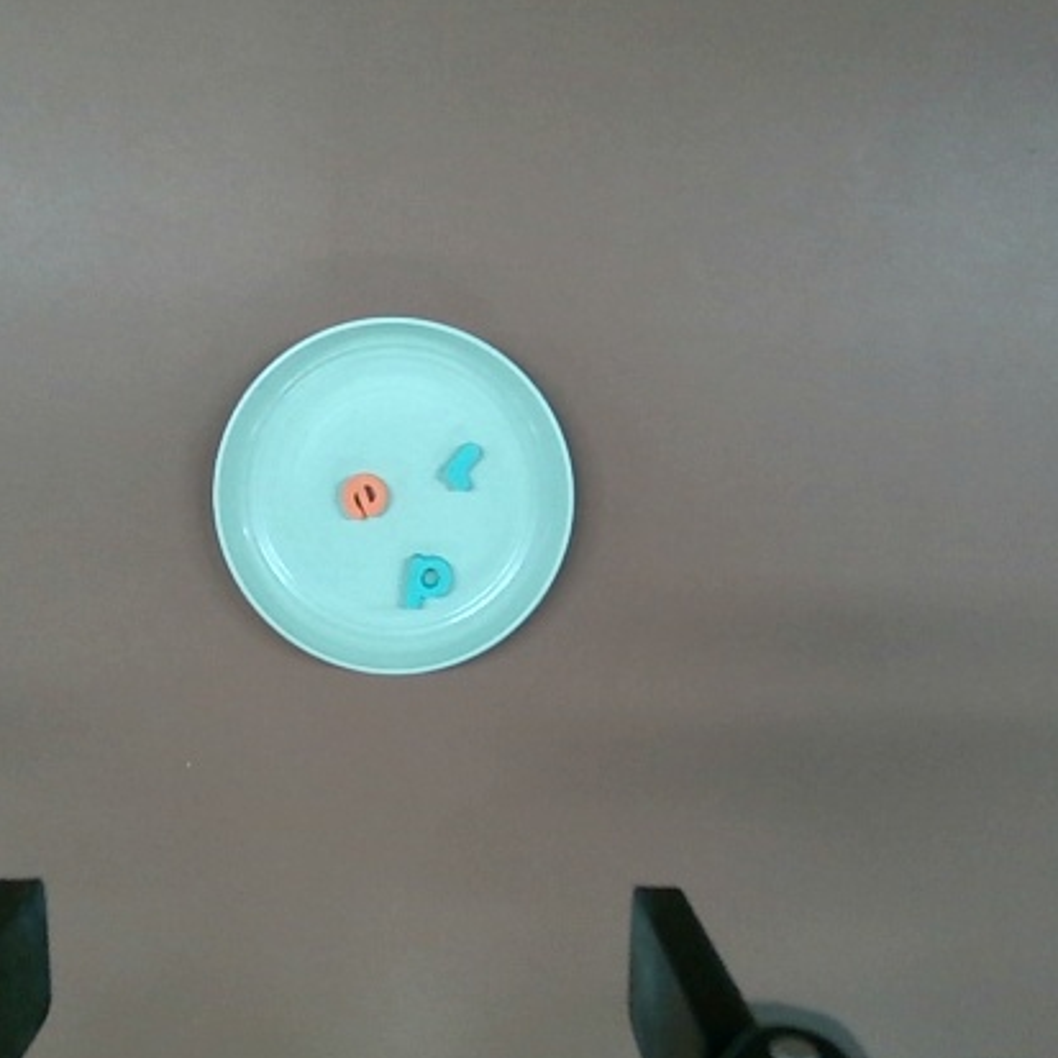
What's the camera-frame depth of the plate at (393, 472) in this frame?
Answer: Somewhere near 56.4 centimeters.
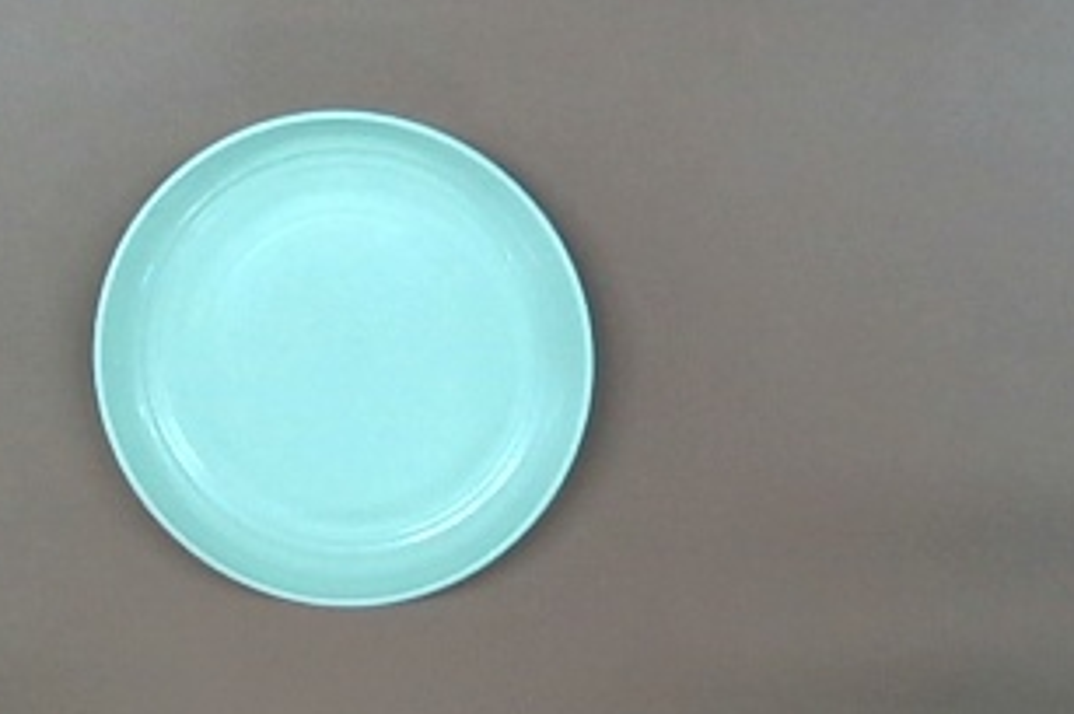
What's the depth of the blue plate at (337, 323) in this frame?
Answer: Somewhere near 55.6 centimeters.
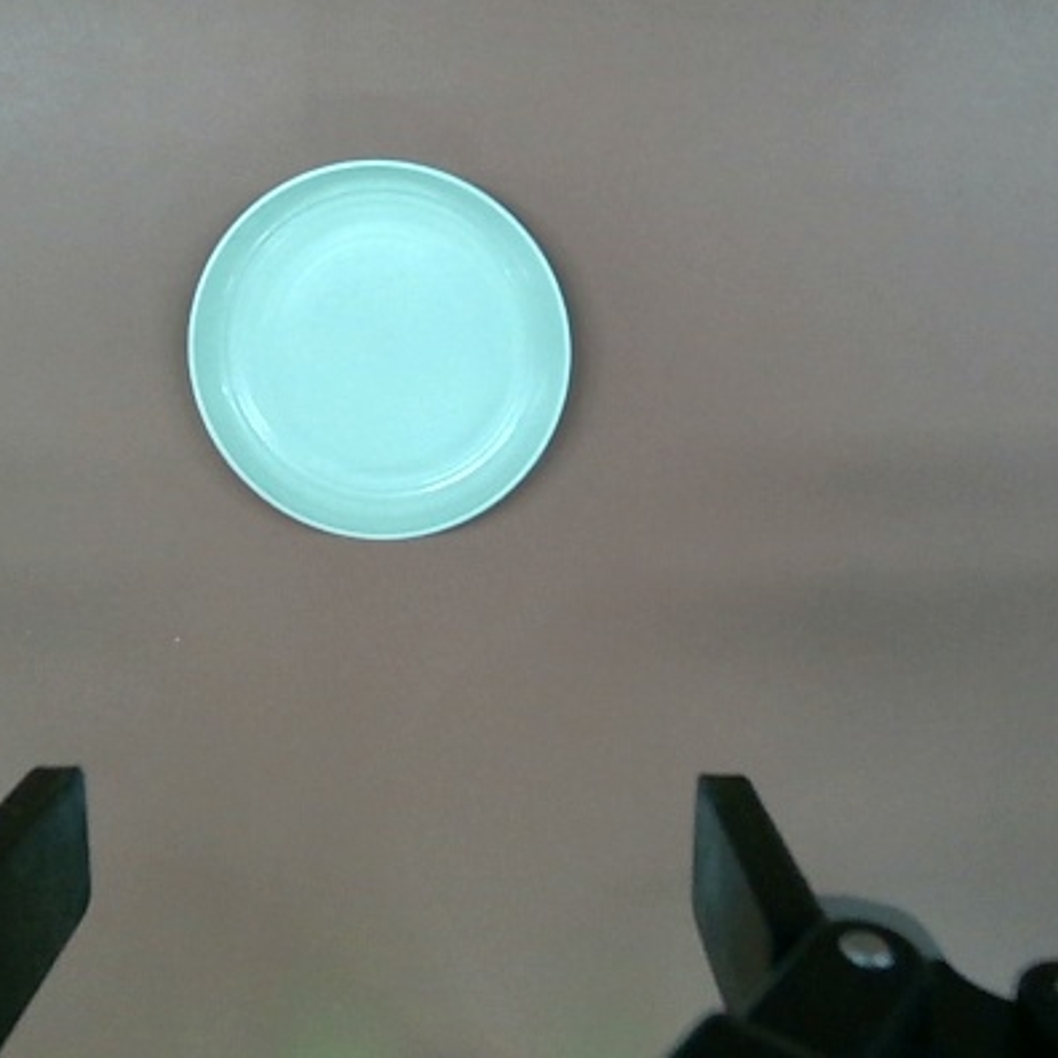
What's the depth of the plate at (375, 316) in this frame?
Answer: Somewhere near 55.3 centimeters.
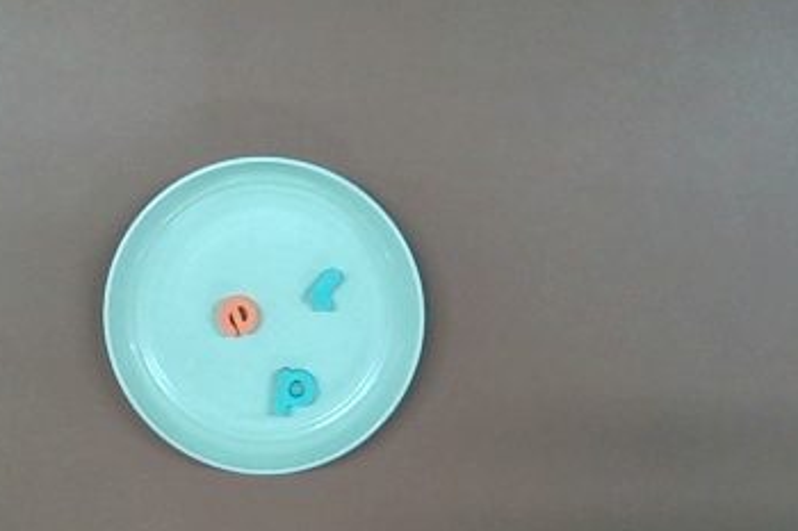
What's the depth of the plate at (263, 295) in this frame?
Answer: Somewhere near 56.4 centimeters.
